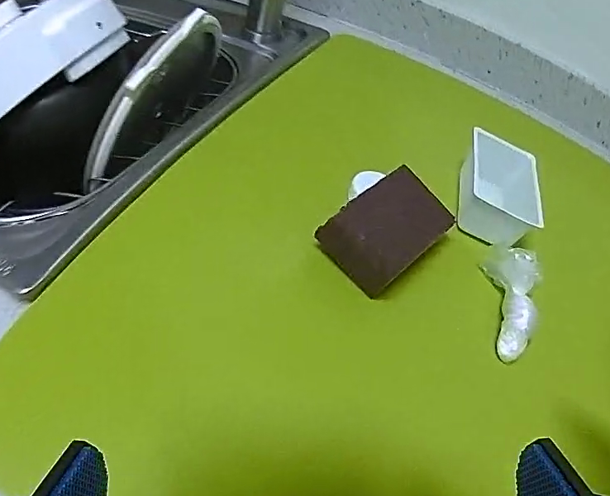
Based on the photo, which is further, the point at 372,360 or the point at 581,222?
the point at 581,222

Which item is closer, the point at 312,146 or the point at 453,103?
the point at 312,146

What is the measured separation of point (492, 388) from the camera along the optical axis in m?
0.257

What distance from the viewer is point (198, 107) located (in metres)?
0.385

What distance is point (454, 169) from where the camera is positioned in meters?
0.381

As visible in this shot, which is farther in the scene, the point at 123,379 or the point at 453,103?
the point at 453,103

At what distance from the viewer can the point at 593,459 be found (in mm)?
237

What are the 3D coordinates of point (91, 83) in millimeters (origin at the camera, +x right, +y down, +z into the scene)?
(-164, -131, 355)

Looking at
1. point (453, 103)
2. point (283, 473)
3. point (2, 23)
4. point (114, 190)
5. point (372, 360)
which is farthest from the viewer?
point (453, 103)

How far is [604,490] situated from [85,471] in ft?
0.878

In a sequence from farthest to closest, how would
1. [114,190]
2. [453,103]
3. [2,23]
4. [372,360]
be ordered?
[453,103]
[2,23]
[114,190]
[372,360]

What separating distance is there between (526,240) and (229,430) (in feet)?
0.821

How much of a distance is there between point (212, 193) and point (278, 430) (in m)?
0.156

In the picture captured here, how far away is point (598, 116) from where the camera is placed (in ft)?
1.500

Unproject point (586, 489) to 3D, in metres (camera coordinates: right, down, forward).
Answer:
(0.055, 0.045, 0.078)

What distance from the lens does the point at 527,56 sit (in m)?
0.460

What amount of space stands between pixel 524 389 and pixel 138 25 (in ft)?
1.595

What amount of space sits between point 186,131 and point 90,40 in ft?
0.361

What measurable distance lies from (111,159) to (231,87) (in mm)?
135

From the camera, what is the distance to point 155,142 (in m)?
0.349

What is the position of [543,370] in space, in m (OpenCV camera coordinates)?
(0.142, 0.070, 0.271)

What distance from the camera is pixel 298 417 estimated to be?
0.227 metres

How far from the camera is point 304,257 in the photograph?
29.2 cm
